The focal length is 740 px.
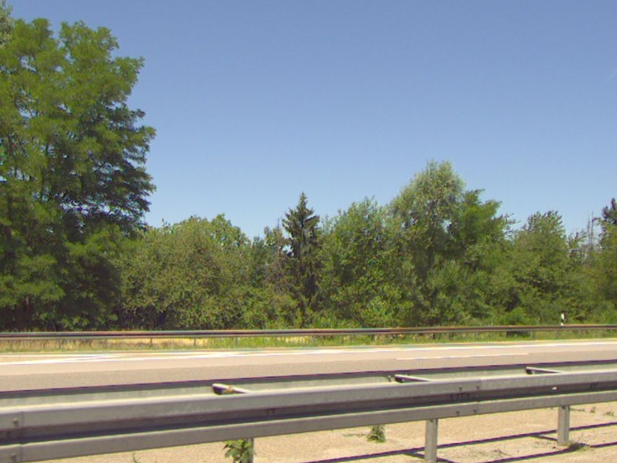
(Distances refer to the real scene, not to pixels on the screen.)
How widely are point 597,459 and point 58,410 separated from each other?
501 centimetres

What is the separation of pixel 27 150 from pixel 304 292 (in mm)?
45951

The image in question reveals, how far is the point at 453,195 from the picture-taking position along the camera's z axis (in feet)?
146

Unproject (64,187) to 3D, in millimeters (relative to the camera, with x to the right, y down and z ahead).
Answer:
(-14325, -2545, 41932)

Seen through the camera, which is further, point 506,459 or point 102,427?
point 506,459

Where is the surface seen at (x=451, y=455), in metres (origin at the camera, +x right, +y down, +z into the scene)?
(1.25, 1.93, 6.80)

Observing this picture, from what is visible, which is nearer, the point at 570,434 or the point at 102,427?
the point at 102,427

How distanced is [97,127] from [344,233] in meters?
14.7

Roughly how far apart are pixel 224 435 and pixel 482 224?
4466cm

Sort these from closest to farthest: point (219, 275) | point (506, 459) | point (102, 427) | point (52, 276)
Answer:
point (102, 427) → point (506, 459) → point (52, 276) → point (219, 275)

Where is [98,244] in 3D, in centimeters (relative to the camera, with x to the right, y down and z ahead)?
(-1125, 62, 3847)

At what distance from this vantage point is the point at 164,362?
16.6 meters

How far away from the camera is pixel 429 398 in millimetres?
6260

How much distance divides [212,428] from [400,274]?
142 feet

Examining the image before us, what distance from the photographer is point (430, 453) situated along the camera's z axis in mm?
6753

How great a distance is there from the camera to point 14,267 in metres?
36.3

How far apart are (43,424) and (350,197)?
39.4 m

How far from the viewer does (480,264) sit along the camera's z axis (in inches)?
1909

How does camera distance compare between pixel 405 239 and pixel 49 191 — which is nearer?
pixel 49 191

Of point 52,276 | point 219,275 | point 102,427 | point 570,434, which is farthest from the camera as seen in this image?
point 219,275

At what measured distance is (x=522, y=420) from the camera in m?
9.07

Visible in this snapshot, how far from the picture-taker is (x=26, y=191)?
3599cm

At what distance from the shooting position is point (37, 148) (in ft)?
122
